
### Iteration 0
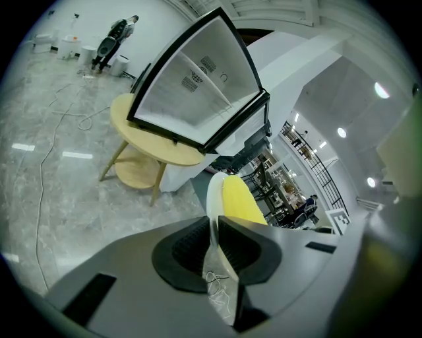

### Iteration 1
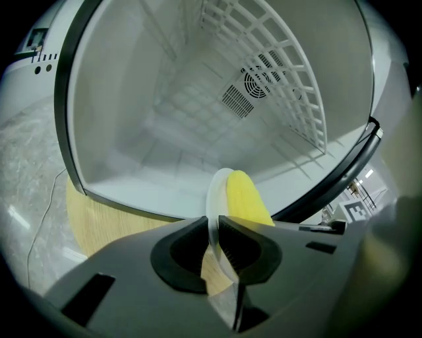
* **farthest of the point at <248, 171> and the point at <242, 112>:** the point at <248, 171>
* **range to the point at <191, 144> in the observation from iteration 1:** 28.6 centimetres
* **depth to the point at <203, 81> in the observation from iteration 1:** 18.6 centimetres
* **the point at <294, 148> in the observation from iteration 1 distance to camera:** 23.9 centimetres
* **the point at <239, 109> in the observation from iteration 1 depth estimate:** 24.5 centimetres
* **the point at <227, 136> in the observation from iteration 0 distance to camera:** 53.7 centimetres
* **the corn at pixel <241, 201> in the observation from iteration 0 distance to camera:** 13.0 centimetres
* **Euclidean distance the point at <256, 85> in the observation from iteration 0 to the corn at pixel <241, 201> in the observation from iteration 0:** 54.0 centimetres
